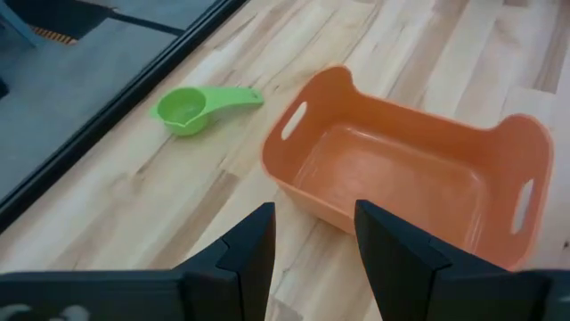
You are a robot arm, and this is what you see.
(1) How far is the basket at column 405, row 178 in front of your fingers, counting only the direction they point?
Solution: 18.6 centimetres
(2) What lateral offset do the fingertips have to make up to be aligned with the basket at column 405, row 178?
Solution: right 11.5 centimetres
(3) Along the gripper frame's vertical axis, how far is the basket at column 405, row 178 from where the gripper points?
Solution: down 6.7 centimetres
